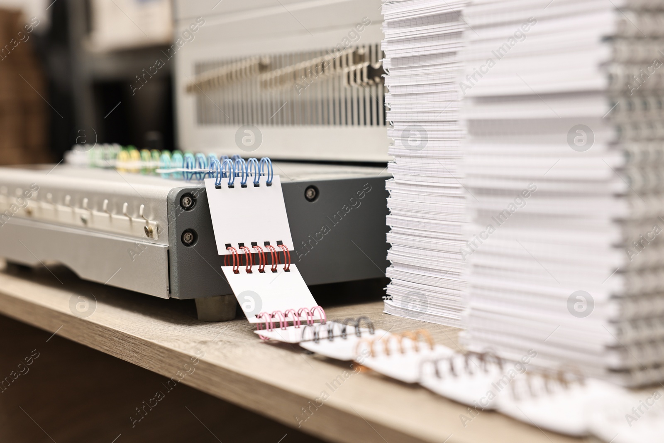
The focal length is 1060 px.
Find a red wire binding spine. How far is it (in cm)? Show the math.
Location: (286, 319)
Opposite edges: (256, 324), (325, 312)
Size in the image = sqrt((325 - 256)^2 + (324 - 312)^2) = 70 px
Real size ≈ 4.2 cm
Distance from the camera = focal length * real size / size in the image = 1060 * 4.2 / 70 = 63.6 cm
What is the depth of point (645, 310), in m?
0.54
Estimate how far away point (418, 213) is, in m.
0.68
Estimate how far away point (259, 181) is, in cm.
69.5
